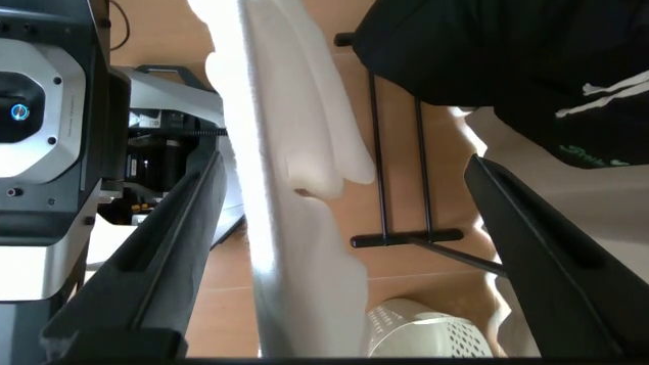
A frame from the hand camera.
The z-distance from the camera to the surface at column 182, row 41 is 109cm.
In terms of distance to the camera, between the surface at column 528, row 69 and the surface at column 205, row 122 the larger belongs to the surface at column 205, row 122.
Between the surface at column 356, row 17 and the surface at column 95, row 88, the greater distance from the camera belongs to the surface at column 356, row 17.
